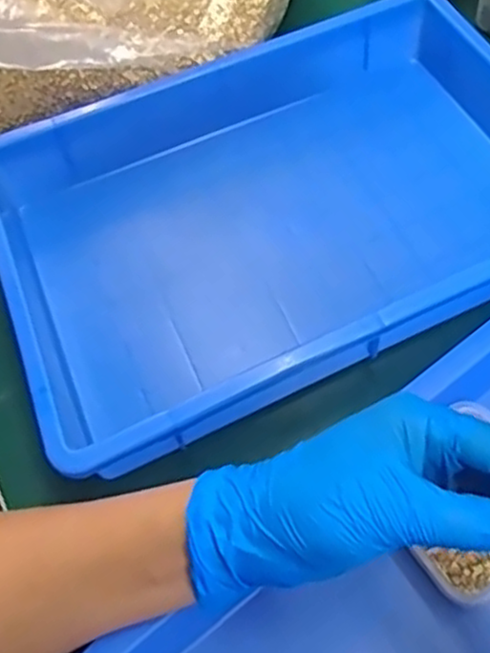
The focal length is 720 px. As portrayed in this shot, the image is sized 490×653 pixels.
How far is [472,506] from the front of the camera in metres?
0.276

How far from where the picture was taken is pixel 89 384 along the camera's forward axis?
455 millimetres

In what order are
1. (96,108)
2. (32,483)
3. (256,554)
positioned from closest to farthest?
1. (256,554)
2. (32,483)
3. (96,108)

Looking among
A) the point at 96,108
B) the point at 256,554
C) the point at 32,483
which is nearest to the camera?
the point at 256,554

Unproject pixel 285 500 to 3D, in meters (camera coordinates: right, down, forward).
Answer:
(0.016, 0.067, 0.296)

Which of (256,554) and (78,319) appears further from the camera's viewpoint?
(78,319)

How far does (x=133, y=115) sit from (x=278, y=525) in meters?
0.319

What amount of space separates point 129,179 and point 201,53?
108 mm

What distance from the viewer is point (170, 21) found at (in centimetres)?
50.2

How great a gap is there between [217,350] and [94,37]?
0.239 m

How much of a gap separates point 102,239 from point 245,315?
12.1cm

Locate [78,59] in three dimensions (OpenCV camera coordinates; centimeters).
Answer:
(-11.7, -18.8, 48.8)

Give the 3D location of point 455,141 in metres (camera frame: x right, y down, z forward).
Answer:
(0.156, -0.137, 0.513)

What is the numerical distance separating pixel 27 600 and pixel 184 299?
198 millimetres

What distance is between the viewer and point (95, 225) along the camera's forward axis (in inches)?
20.23

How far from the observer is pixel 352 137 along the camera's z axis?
53.2 centimetres

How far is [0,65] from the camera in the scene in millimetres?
493

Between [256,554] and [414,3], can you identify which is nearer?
[256,554]

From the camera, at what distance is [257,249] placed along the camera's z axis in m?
0.485

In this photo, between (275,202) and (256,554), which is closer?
(256,554)

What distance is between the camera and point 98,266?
49.1cm

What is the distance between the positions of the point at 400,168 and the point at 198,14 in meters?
0.187

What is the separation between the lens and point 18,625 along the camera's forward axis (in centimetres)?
35.9
